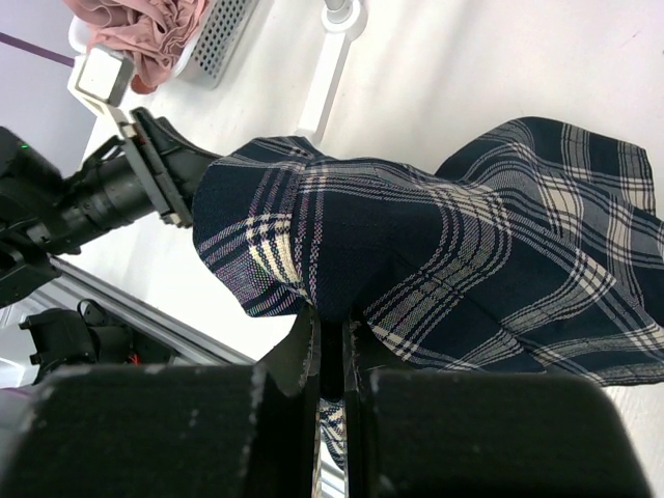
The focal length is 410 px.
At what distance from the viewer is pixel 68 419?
0.034 m

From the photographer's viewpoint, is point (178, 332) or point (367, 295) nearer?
point (367, 295)

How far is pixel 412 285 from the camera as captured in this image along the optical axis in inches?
6.49

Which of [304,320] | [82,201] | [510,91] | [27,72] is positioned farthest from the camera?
[27,72]

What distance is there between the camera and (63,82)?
67.7 cm

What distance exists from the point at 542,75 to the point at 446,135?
118 millimetres

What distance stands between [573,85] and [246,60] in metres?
0.428

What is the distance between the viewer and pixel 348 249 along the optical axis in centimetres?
13.4

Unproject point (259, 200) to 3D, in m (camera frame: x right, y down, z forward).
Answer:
(-0.028, -0.020, 0.141)

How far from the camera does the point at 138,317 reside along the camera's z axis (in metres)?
0.600

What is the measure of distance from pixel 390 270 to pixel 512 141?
268 millimetres

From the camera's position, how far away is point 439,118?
485 millimetres

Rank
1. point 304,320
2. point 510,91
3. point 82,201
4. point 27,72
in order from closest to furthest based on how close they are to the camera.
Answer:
point 304,320
point 82,201
point 510,91
point 27,72

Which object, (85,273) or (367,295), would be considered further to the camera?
(85,273)

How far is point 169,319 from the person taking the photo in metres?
0.595

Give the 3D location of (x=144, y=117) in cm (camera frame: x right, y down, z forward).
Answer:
(-15.7, -11.1, 32.2)

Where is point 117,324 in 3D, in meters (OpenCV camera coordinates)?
(-0.324, 0.096, 0.588)

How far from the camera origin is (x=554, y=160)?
1.155 feet

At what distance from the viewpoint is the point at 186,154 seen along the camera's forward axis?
332 mm

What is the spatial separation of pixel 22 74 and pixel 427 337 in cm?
76.6

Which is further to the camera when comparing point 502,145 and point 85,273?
point 85,273

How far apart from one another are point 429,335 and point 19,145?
1.016 ft

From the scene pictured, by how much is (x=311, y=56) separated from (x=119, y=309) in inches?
17.99
